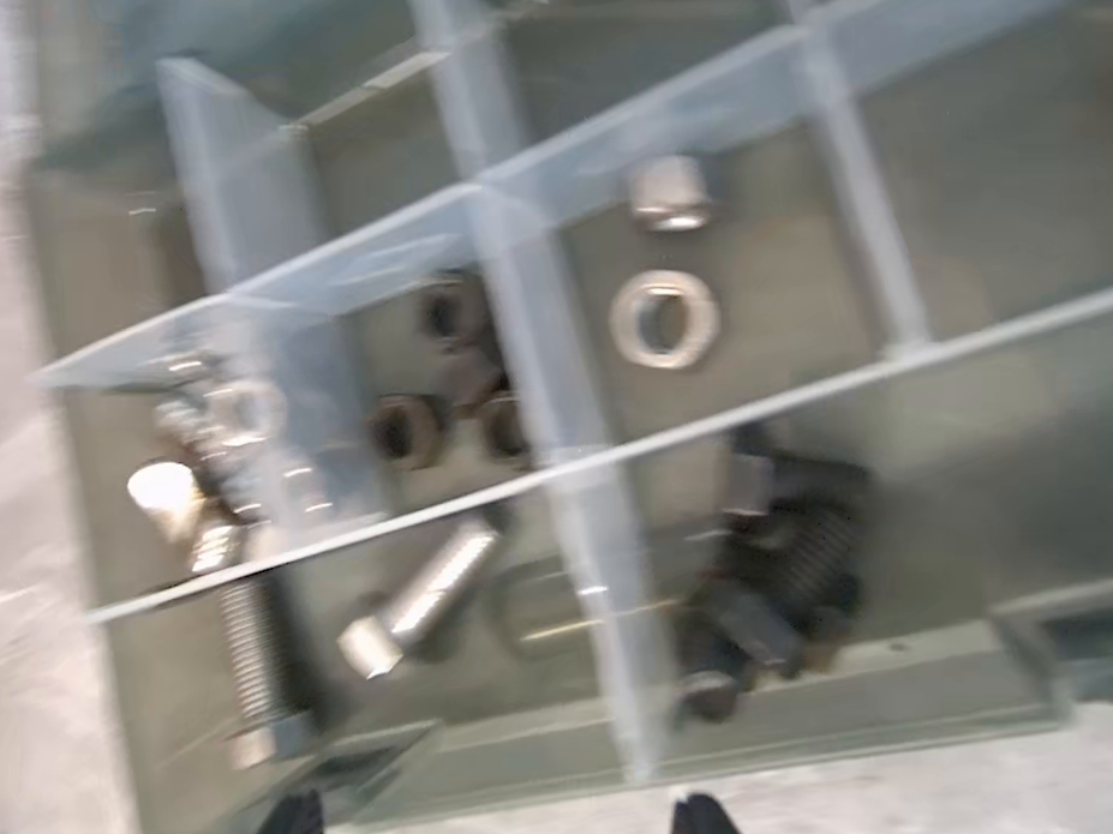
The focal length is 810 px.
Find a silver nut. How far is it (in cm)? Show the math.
Pixel: (665, 322)
Edge pixels: (609, 311), (720, 327)
Size in pixels = √((720 - 609)² + (327 - 311)²) = 112 px
Actual size ≈ 2.8 cm
Distance from the camera = focal length · actual size / size in pixels = 810 · 2.8 / 112 = 20.2 cm
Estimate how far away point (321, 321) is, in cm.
24.1
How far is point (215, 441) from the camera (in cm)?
25.2
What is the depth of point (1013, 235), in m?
0.19
